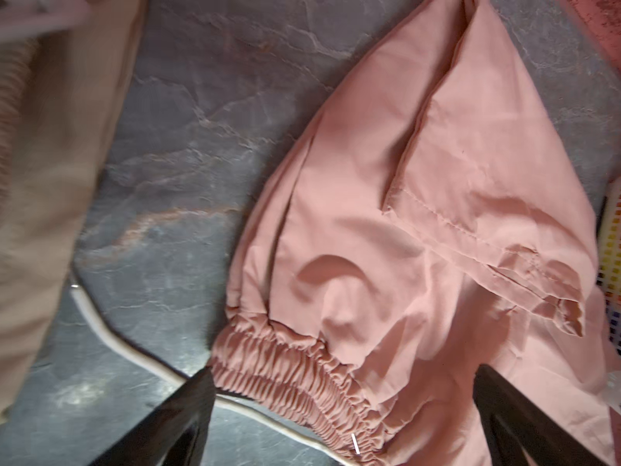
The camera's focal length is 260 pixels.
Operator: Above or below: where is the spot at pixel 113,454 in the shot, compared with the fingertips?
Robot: below
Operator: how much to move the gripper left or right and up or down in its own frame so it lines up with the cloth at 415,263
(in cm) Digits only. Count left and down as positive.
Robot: -6.1, 3.1
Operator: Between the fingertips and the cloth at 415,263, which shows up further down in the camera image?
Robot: the fingertips
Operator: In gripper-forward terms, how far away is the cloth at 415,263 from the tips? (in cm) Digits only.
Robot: 12.0
